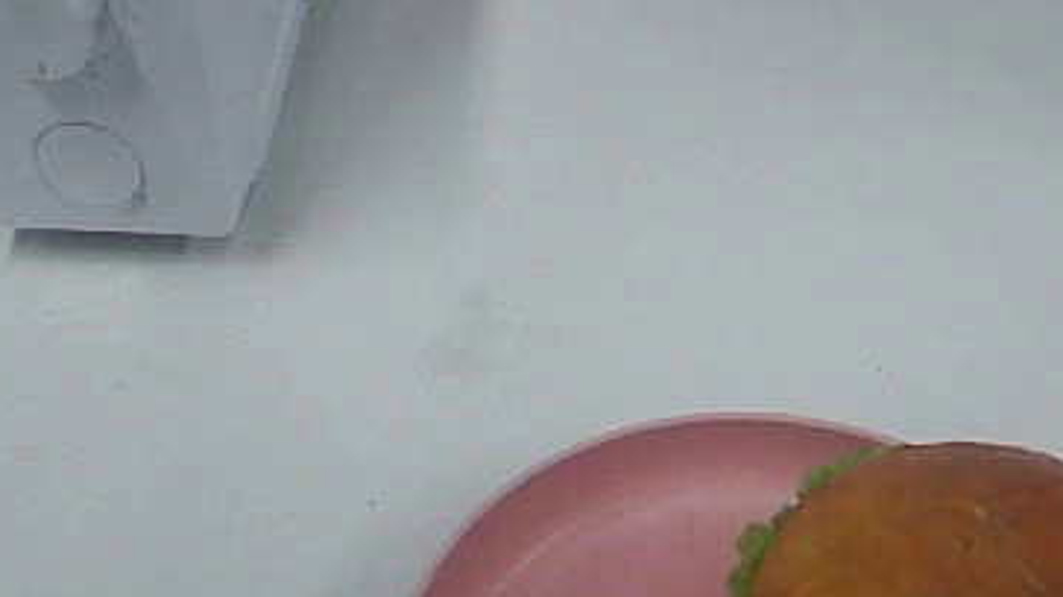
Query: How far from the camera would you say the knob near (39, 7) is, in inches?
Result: Maybe 17.3 in.
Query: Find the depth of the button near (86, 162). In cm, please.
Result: Roughly 49.7 cm from the viewpoint.
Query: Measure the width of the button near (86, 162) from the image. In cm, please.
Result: Looks like 3.6 cm.
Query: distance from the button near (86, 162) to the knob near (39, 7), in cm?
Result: Straight line: 6.8 cm.
